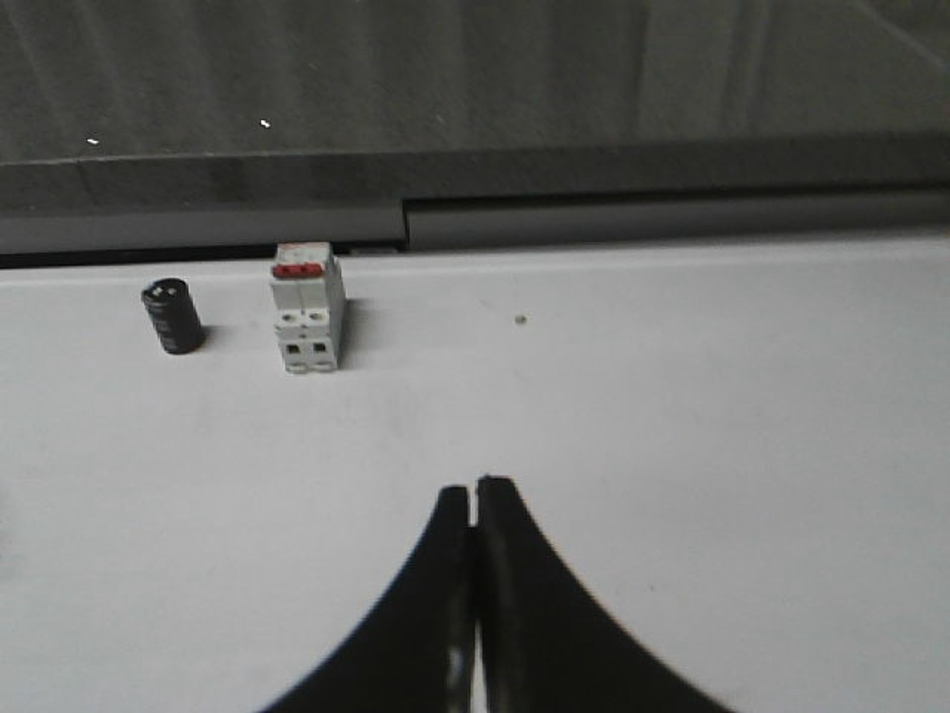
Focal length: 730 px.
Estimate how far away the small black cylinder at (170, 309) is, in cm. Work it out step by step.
Physical size ≈ 5.1 cm
Edges: (160, 281), (186, 352)
Apparent size = √((186 - 160)² + (352 - 281)²) = 76 px
Depth = focal length · physical size / apparent size = 730 · 5.1 / 76 = 49.0 cm
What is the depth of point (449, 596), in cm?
8.1
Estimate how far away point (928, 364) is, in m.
0.491
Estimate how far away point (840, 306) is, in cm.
53.8
